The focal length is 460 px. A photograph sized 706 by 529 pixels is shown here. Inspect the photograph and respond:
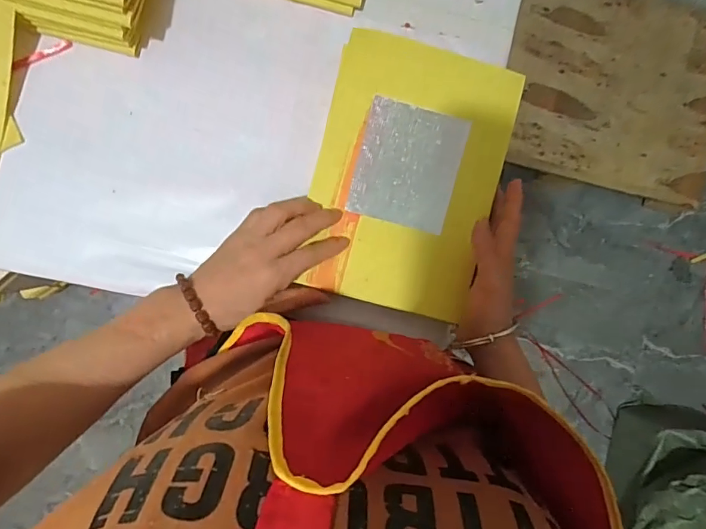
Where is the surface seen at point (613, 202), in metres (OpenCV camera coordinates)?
(0.759, -0.180, 1.348)

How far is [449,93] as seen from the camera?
1.350ft

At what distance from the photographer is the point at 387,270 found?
40.7 centimetres

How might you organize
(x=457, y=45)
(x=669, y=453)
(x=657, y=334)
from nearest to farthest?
(x=457, y=45), (x=669, y=453), (x=657, y=334)

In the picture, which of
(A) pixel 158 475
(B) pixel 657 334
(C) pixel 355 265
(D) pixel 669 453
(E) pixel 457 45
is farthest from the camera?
(B) pixel 657 334

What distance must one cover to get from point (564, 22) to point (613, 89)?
22.6 cm

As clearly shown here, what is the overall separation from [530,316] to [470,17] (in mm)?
1100

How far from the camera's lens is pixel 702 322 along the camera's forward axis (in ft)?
4.716

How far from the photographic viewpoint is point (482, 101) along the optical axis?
41.0 centimetres

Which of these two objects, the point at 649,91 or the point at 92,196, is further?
the point at 649,91

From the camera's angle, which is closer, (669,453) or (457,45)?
(457,45)

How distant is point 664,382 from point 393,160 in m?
1.517

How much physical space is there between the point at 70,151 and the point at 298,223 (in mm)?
226

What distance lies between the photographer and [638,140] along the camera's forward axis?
4.221 feet

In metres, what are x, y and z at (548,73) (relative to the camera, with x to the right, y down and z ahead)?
(0.528, -0.516, 1.253)

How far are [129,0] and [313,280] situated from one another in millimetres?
268

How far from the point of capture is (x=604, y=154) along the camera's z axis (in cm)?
128.5

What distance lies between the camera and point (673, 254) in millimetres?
1418

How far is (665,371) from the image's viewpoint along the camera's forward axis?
1479 mm

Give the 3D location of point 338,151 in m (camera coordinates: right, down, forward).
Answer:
(-0.012, -0.100, 0.407)

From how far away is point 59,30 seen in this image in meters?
0.415

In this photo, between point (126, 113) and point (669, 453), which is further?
point (669, 453)

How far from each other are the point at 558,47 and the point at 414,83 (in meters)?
1.094
